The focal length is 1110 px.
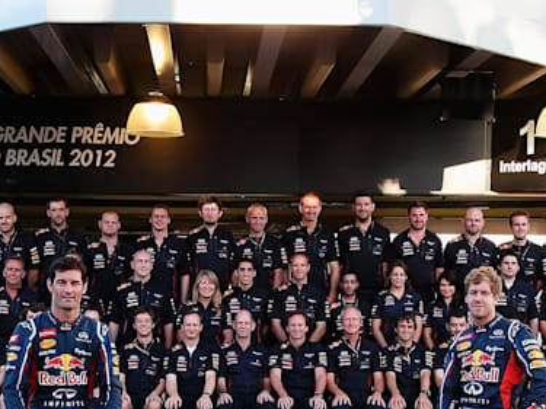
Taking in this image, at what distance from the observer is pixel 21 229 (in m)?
12.8

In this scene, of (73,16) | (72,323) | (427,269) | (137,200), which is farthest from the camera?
(137,200)

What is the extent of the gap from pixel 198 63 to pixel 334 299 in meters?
2.90

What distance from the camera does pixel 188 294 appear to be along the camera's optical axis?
11.0 m

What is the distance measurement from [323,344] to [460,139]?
3423mm

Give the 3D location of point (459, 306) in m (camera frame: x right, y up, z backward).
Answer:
(1.87, -1.03, -11.13)

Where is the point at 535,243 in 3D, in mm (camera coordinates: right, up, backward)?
(2717, -417, -11566)

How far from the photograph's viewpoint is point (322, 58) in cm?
1101

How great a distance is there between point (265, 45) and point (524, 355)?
16.9 ft

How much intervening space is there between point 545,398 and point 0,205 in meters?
6.26

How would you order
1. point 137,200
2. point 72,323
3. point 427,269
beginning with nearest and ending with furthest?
1. point 72,323
2. point 427,269
3. point 137,200

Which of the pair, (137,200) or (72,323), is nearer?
(72,323)

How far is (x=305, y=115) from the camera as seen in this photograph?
509 inches

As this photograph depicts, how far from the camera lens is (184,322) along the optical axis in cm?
1028

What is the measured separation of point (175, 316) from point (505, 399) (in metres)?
5.05

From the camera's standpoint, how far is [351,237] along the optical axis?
37.2 feet

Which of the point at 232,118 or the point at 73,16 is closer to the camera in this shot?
the point at 73,16

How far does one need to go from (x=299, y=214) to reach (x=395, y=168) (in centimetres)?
123

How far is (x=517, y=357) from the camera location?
20.4ft

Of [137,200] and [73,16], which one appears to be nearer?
[73,16]

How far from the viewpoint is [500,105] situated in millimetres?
13056

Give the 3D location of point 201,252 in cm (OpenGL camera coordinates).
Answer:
(-71, -48, -1101)

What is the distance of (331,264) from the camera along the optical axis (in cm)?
1121
